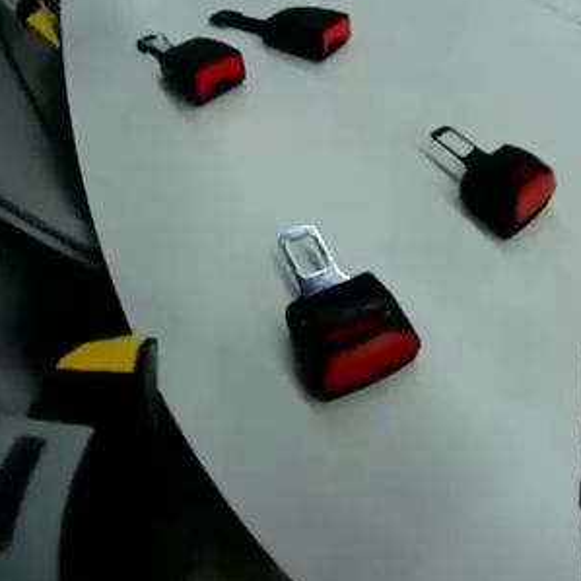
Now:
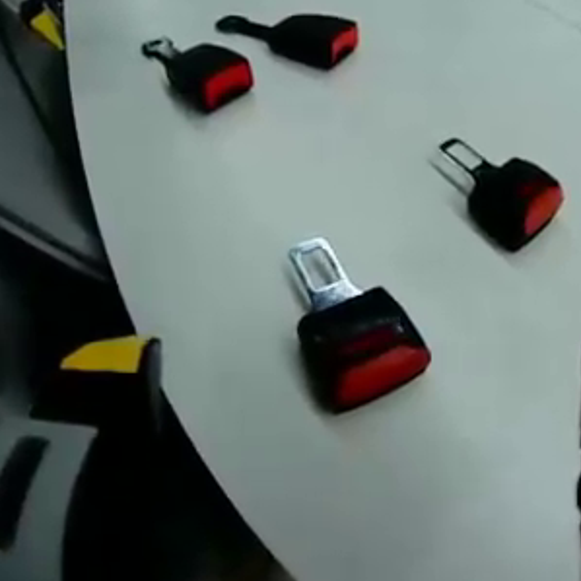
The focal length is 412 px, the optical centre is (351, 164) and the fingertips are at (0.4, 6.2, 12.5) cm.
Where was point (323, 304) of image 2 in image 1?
[311, 289]
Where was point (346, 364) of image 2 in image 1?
[335, 350]
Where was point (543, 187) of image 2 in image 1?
[535, 173]
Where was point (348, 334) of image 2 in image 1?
[337, 319]
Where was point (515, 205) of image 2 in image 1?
[507, 191]
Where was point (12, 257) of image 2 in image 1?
[7, 241]
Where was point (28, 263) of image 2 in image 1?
[22, 248]
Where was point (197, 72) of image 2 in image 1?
[189, 64]
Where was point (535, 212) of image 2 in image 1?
[527, 199]
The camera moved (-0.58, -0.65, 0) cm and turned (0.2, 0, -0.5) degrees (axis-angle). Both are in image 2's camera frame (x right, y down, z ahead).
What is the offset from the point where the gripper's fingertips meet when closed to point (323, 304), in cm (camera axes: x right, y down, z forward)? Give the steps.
Same point in image 1: (311, 289)
Lens distortion: small
Corrected for the turn = (311, 289) rotated by (-0.2, 0, 0.5) degrees = (310, 290)
Parallax in y = 290 - 304 = -14 px
Pixels from centre = 290 - 164 = 126 px
Depth = (focal length * move down - pixels from centre * move ahead) / parallax = (412 * (-0.65) - 126 * 0) / (-14) = (-267.8 - 0) / (-14) = -267.8 / (-14) = 19.1 cm
Right of the camera ~ -1.4 cm
Down from the camera ~ 6.8 cm
Offset = (right, down, depth) - fingertips = (-1.4, 6.8, 19.1) - (0.4, 6.2, 12.5) = (-1.8, 0.6, 6.6) cm
Would closing now pinch that exact spot? no
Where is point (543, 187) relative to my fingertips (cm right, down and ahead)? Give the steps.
Same point in image 1: (535, 173)
Lens distortion: too large to triangulate
Depth by eye ~ 23.1 cm
Right of the camera ~ 11.6 cm
Down from the camera ~ 1.4 cm
Offset = (right, down, depth) - fingertips = (11.6, 1.4, 23.1) - (0.4, 6.2, 12.5) = (11.2, -4.8, 10.6) cm
Would closing now pinch that exact spot? no
